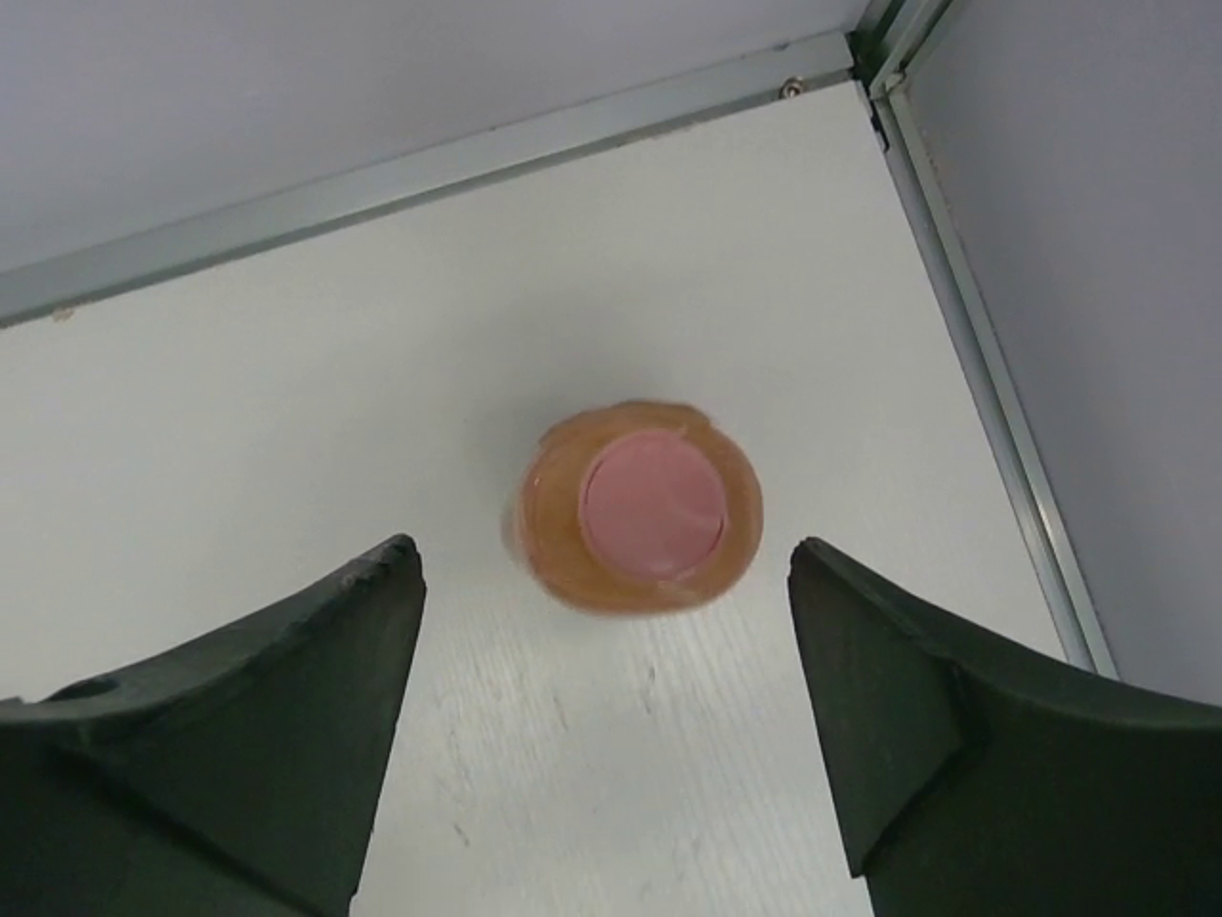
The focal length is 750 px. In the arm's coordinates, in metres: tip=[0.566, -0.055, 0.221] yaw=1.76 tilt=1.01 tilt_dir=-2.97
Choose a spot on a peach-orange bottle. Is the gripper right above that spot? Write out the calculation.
Peach-orange bottle: at (636, 507)
Spot straight below the gripper: (606, 551)
Offset right in the picture ≈ 0.006 m
Offset up in the picture ≈ 0.009 m
Picture right, in the arm's axes = (cos(yaw), sin(yaw)) = (cos(1.76), sin(1.76)) = (-0.188, 0.982)
Picture up, in the arm's axes = (-sin(yaw), cos(yaw)) = (-0.982, -0.188)
Move = offset right · picture right + offset up · picture up = 0.006 · (-0.188, 0.982) + 0.009 · (-0.982, -0.188) = (-0.010, 0.004) m
Target = tip + move = (0.566, -0.055) + (-0.010, 0.004) = (0.556, -0.051) m
Length of the move = √((-0.010)² + 0.004²) = 0.011 m
Lined up (within 0.02 m)? 0.011 < 0.02, so yes
